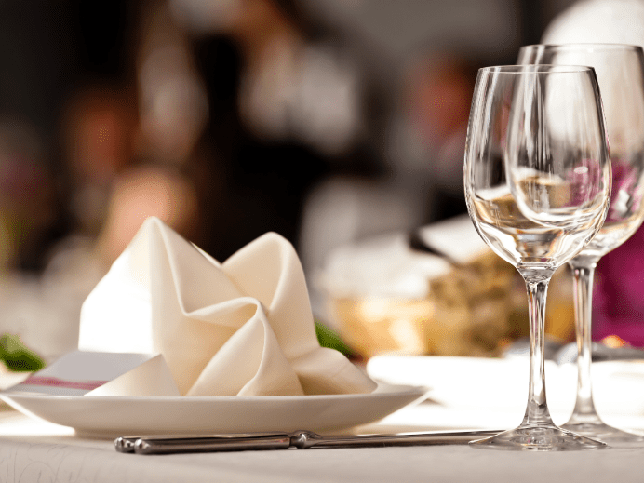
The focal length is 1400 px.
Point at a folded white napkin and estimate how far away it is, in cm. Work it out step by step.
Position in the image: (216, 318)
Edges: (101, 282), (375, 385)
Size in pixels = √((375 - 101)² + (385 - 282)²) = 293 px
Physical size ≈ 16.4 cm
Depth = focal length · physical size / size in pixels = 1400 · 16.4 / 293 = 78.4 cm
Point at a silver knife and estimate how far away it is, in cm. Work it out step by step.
Position in the image: (286, 441)
Edges: (115, 444), (501, 430)
Size in pixels = √((501 - 115)² + (444 - 430)²) = 386 px
Physical size ≈ 18.2 cm
Depth = focal length · physical size / size in pixels = 1400 · 18.2 / 386 = 66.0 cm
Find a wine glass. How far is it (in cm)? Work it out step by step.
Position in the image: (624, 189)
Edges: (599, 437), (616, 44)
Size in pixels = √((616 - 599)² + (437 - 44)²) = 393 px
Physical size ≈ 23.0 cm
Depth = focal length · physical size / size in pixels = 1400 · 23.0 / 393 = 81.9 cm
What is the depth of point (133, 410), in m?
0.697
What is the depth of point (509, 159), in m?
0.695
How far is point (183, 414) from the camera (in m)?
0.698
